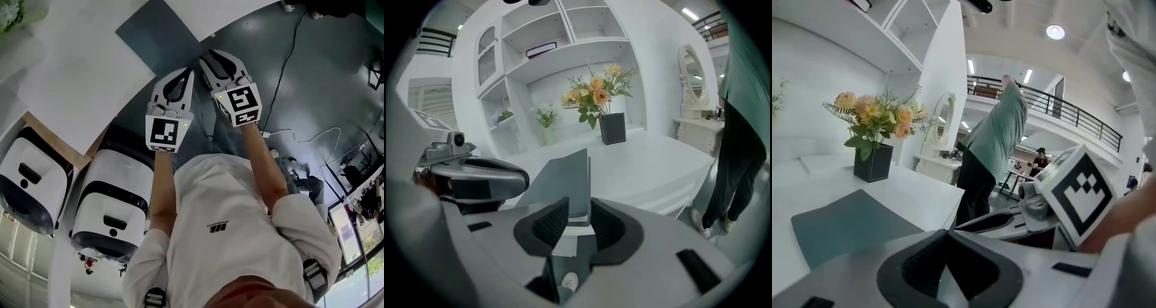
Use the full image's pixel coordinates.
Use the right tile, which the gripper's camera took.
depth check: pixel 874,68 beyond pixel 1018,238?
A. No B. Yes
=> B
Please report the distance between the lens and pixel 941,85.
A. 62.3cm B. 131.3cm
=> B
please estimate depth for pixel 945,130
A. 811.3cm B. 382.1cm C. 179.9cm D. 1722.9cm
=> C
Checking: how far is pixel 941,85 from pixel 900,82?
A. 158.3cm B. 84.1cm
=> B
